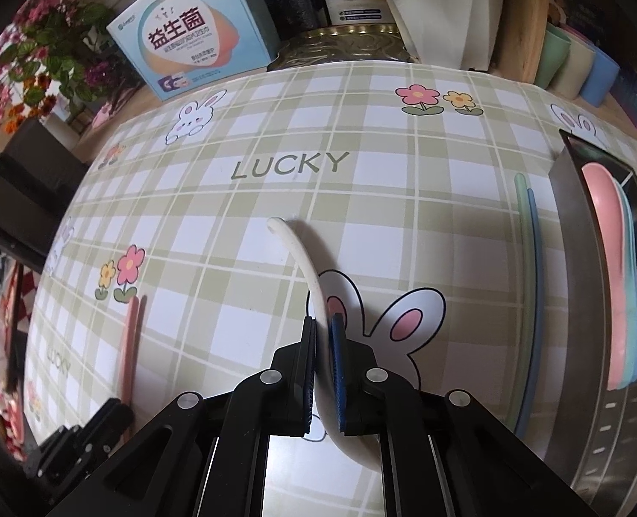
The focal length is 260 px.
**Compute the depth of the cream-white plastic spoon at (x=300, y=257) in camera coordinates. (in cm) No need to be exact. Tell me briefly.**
In this image, the depth of the cream-white plastic spoon at (x=300, y=257) is roughly 15 cm.

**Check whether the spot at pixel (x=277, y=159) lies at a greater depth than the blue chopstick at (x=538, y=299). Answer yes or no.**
yes

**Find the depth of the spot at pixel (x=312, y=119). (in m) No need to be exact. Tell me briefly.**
The z-distance from the camera to the spot at pixel (x=312, y=119) is 0.21 m.

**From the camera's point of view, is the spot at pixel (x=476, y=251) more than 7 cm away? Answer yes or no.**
yes

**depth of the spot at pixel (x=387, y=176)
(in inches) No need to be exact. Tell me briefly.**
From the viewpoint of this photo, the spot at pixel (x=387, y=176) is 7 in away.

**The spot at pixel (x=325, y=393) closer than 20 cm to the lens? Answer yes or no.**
yes

